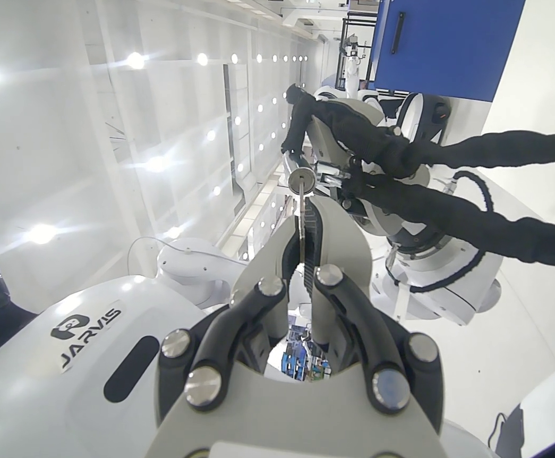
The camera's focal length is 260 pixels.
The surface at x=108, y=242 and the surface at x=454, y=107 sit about 4.0 meters from each other.
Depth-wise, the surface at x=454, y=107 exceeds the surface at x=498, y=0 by 1.0 meters.
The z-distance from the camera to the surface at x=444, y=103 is 1.8 meters.
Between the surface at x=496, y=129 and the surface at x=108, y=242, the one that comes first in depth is the surface at x=496, y=129.
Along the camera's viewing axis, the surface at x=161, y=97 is 3.7 meters out.
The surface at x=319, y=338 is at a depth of 0.1 meters.
